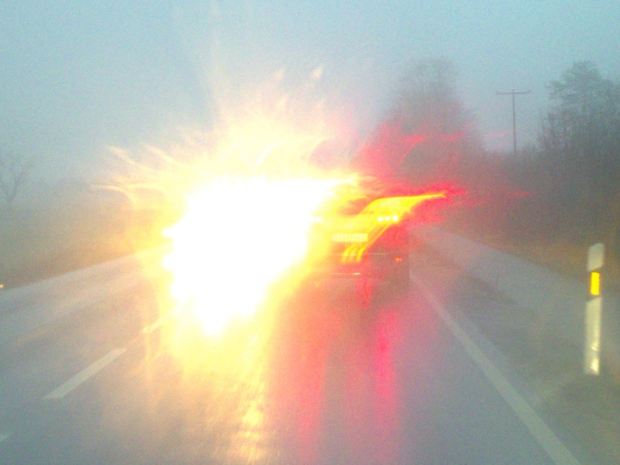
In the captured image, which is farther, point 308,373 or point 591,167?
point 591,167

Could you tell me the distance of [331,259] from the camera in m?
24.4

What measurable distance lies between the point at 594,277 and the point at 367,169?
10163mm

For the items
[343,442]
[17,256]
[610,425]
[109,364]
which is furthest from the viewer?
[17,256]

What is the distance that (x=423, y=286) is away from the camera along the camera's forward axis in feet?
80.0

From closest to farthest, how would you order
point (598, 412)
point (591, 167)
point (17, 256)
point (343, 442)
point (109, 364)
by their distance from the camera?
1. point (598, 412)
2. point (109, 364)
3. point (343, 442)
4. point (17, 256)
5. point (591, 167)

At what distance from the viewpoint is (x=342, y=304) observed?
80.1 ft

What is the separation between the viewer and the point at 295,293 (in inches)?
951

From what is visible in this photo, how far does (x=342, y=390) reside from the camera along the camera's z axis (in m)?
24.2

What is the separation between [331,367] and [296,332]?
681 millimetres

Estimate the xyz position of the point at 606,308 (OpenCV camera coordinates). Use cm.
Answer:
(245, 62, 1429)

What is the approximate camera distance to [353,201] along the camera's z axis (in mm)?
24234

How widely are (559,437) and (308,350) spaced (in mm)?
13544

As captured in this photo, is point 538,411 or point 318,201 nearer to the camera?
point 538,411

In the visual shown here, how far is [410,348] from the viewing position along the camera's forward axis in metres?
24.3

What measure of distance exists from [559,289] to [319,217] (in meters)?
10.2

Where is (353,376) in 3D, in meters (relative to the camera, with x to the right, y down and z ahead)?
(0.60, 2.00, 24.24)

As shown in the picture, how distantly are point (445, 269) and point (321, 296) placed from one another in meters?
1.78

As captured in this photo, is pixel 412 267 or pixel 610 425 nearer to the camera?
pixel 610 425

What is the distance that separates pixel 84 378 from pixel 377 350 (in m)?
10.8

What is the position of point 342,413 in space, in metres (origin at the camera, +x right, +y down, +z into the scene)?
(0.46, 2.51, 24.26)

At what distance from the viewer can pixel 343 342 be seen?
79.7ft

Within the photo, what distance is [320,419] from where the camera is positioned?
24358 millimetres
